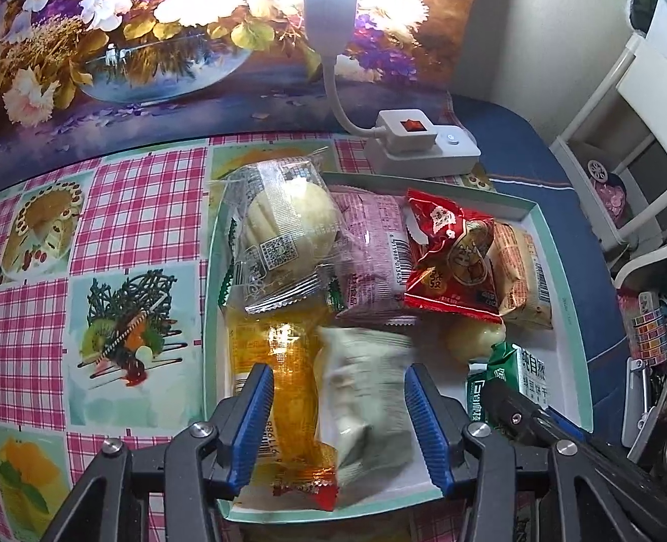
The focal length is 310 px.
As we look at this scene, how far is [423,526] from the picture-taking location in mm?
157

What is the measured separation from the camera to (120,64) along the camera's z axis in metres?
0.18

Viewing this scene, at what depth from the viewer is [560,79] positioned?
1.098 ft

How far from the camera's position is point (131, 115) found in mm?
227

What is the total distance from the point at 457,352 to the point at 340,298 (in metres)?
0.09

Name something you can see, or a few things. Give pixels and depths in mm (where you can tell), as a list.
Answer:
- pale grey-green packet (369,399): 154 mm
- orange pack (288,389): 148 mm
- pink pack (374,252): 195 mm
- clear-wrapped bun (288,227)

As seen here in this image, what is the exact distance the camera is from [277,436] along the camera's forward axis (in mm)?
135

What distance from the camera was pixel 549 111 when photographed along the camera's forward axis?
400 mm

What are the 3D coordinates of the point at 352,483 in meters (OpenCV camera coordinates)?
(0.012, 0.136, 0.165)

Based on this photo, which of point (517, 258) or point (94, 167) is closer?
point (517, 258)

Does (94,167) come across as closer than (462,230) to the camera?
No

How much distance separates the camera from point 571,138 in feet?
1.31

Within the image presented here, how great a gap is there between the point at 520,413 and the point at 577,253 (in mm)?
288

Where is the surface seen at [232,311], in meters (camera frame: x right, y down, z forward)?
(-0.061, 0.024, 0.180)

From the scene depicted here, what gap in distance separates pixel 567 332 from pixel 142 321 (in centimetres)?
35.4

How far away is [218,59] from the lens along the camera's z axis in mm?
213

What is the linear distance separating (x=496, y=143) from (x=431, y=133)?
6.88 inches

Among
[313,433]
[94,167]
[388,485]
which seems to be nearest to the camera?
[313,433]
